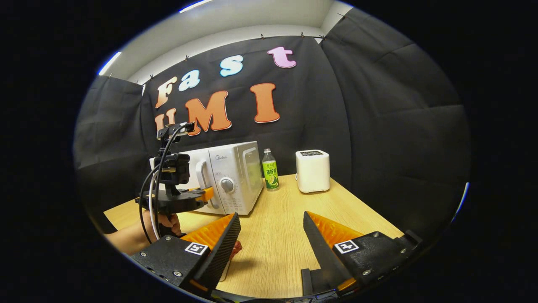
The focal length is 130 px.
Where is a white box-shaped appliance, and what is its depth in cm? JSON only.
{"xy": [313, 170], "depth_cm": 45.5}
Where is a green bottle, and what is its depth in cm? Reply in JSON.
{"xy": [269, 170], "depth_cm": 57.3}
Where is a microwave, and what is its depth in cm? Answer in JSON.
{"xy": [235, 168], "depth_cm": 34.9}
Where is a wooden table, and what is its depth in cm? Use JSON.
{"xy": [277, 235], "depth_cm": 27.0}
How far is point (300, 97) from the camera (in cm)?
73.1
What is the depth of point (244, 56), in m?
0.710
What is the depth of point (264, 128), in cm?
78.3
